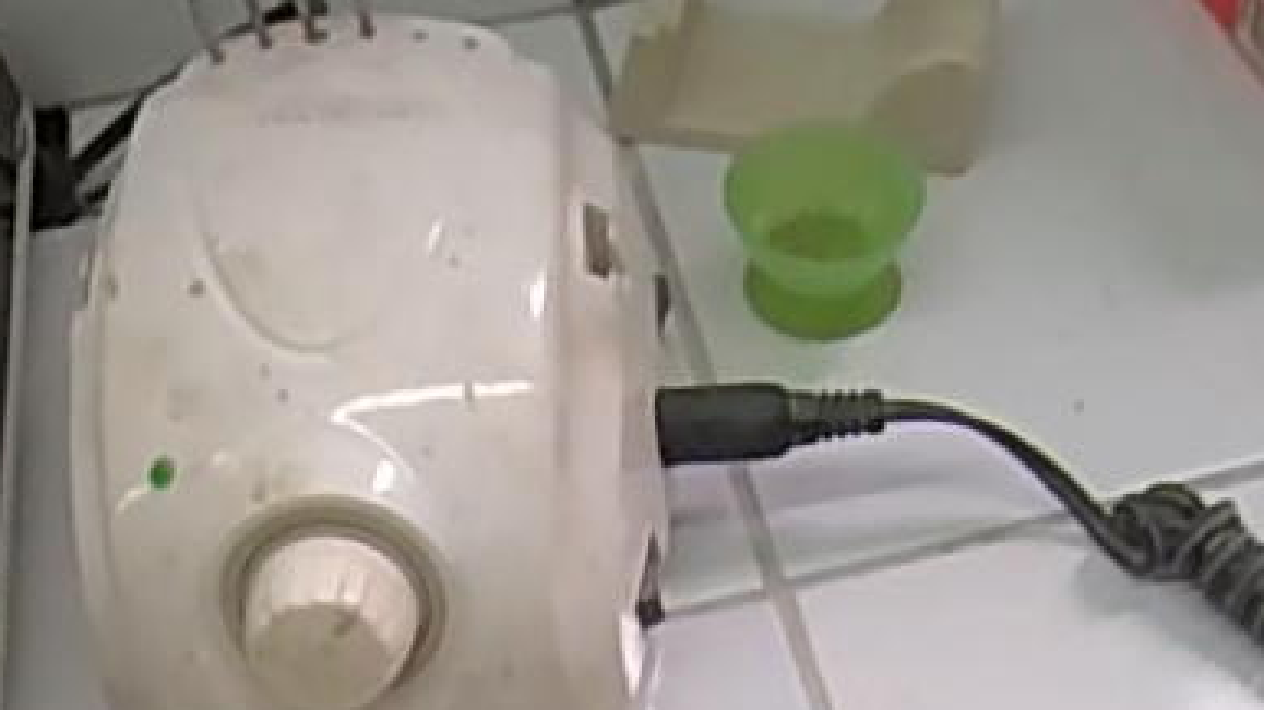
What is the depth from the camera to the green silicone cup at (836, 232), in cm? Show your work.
Opposite edges: (823, 124), (823, 341)
Real span across the view ≈ 4.9 cm
Span in pixels = 341 - 124 = 217 px
Focal length ≈ 1840 px
Depth = focal length × real span / span in pixels = 1840 × 4.9 / 217 = 41.5 cm
